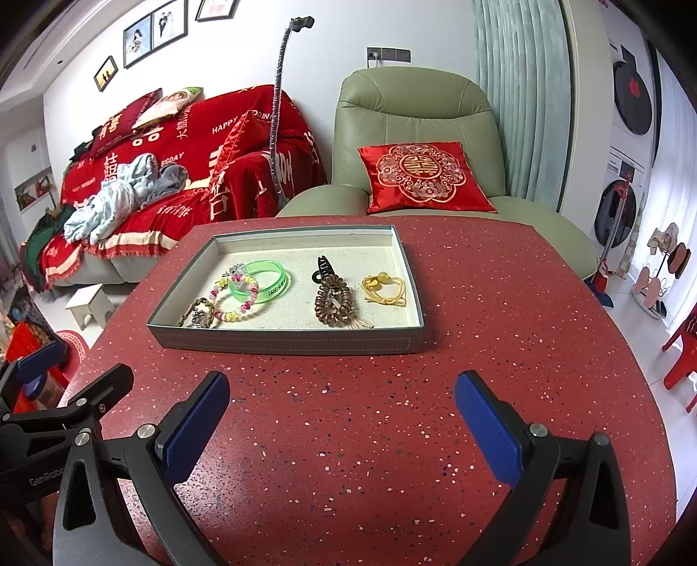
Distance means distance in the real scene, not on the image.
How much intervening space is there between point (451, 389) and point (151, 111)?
6.531 ft

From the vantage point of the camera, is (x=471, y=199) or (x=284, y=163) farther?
(x=284, y=163)

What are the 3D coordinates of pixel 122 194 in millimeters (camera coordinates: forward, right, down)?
(916, -1078, -507)

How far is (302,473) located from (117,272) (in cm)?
150.1

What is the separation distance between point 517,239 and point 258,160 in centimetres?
78.5

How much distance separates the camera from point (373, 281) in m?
0.317

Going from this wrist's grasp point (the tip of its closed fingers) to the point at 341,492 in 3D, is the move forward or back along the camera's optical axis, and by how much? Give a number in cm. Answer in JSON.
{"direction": "forward", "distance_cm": 2.2}

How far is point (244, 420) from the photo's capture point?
0.197 m

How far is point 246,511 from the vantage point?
0.447ft

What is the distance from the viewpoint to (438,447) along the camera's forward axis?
0.172m

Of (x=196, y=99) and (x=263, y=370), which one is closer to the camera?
(x=263, y=370)

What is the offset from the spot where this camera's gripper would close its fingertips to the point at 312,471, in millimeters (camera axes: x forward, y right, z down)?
(35, -22, 90)

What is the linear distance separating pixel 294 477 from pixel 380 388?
0.104 metres

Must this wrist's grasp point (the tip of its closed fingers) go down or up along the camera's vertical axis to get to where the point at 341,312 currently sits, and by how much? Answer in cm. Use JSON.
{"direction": "up", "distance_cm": 2.1}

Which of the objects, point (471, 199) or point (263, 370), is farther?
point (471, 199)

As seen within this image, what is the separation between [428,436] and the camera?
0.593 ft

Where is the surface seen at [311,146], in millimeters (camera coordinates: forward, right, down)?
(1273, -160, -807)

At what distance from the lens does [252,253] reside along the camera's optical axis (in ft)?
1.336

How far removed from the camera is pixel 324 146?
1.427m

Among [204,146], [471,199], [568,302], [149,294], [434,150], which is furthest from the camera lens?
[204,146]

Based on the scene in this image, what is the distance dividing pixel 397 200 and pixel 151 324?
71.1 centimetres

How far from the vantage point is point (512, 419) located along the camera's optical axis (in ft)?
0.213

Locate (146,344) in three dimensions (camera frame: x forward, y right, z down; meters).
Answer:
(0.266, -0.242, 0.058)

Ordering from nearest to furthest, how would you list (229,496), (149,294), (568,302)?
(229,496) < (568,302) < (149,294)

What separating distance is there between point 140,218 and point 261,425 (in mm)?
1212

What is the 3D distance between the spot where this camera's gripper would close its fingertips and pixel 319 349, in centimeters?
11.5

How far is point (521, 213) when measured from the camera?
27.38 inches
